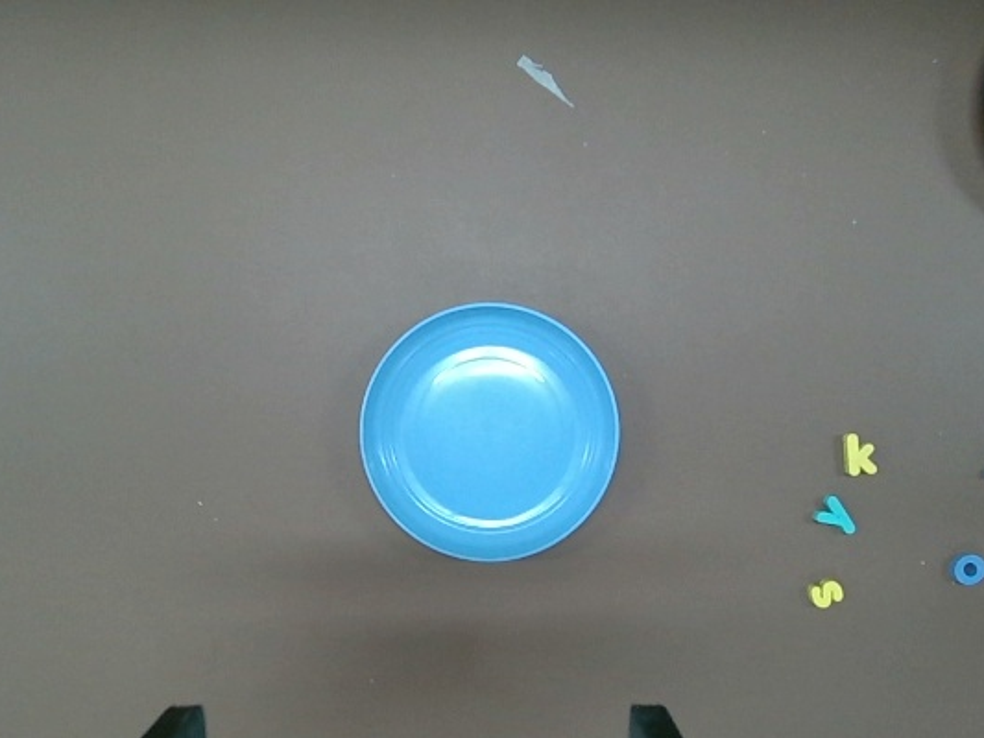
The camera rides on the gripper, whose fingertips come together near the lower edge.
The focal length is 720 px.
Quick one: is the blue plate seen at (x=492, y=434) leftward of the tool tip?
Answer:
No.
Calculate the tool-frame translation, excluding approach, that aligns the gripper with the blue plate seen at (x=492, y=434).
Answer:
It's 3.0 cm to the right and 4.0 cm up in the gripper's frame.
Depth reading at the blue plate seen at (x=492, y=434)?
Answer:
It's about 56.4 cm away.
